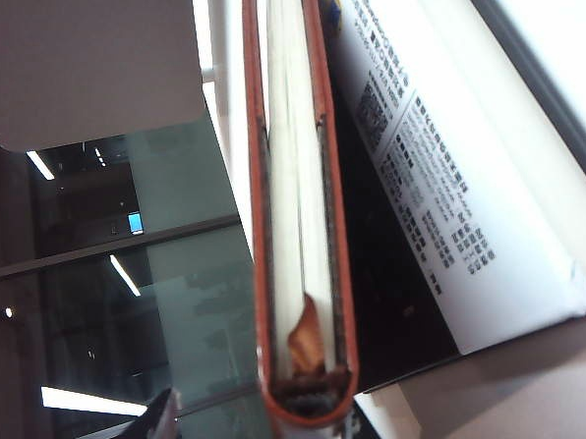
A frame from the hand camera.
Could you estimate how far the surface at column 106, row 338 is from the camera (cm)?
266.9 cm.
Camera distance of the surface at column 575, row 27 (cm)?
9.4 cm.
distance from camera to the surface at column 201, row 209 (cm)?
297.1 cm.
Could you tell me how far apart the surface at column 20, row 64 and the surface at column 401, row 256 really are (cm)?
61.5 cm.
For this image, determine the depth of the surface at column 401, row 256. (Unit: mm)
147 mm.
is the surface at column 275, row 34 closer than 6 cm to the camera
No.
